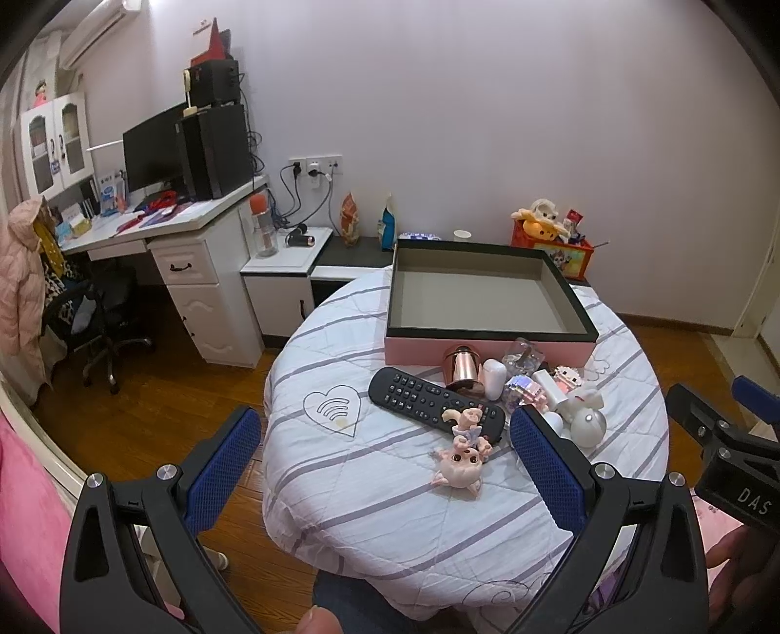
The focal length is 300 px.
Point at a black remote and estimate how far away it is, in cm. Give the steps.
Pixel: (396, 390)
Edge pixels: (429, 425), (443, 388)
Span in pixels = sqrt((443 - 429)**2 + (425 - 388)**2) = 40 px
Real span ~ 4.2 cm
Distance = focal length * real span / span in pixels = 300 * 4.2 / 40 = 31.5 cm
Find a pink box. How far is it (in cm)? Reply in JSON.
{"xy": [477, 296], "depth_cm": 47.2}
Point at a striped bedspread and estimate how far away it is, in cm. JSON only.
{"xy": [350, 503], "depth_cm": 23.8}
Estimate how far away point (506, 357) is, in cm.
31.9
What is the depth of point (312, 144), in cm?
112.1
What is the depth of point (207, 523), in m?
0.061
